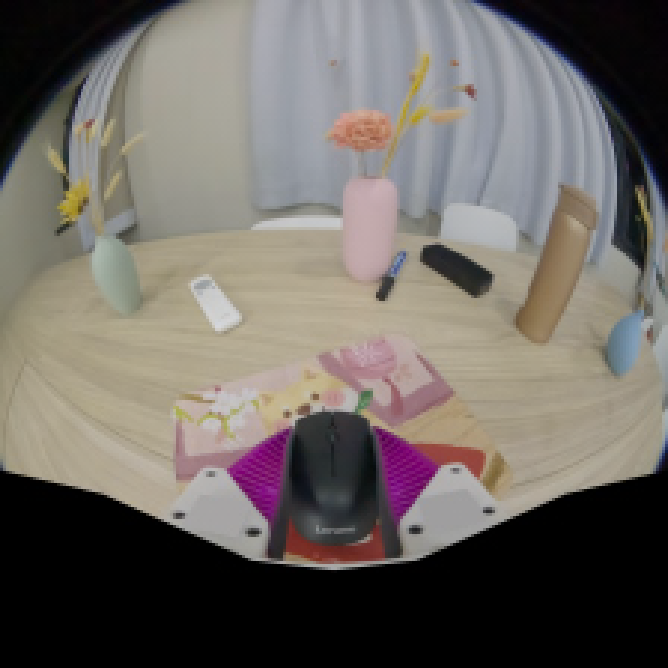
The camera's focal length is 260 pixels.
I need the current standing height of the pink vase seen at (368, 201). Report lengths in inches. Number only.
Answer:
6
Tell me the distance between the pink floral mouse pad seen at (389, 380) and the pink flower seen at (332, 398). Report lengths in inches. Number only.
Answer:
2
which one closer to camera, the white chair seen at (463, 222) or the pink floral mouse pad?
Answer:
pink floral mouse pad
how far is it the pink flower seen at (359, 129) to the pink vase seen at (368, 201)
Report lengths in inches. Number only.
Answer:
4
